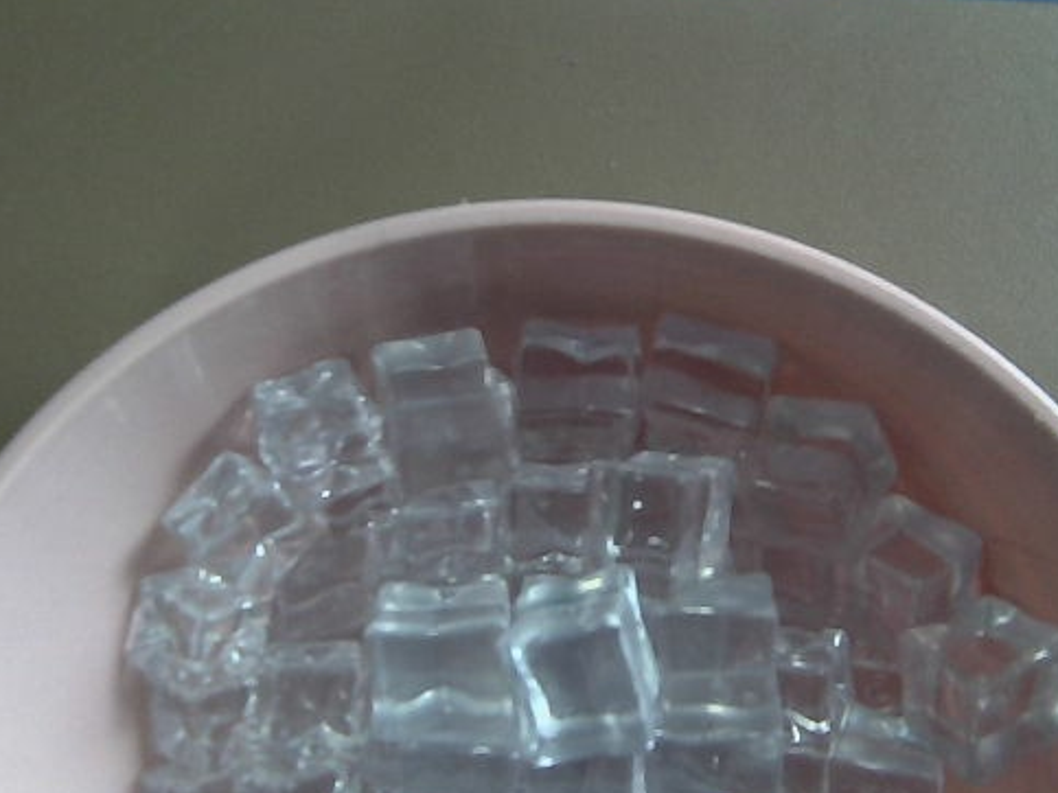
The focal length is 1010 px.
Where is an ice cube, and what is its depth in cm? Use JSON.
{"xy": [579, 645], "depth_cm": 17.6}
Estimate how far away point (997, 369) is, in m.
0.14
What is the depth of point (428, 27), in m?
0.24
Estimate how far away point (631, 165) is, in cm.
23.8
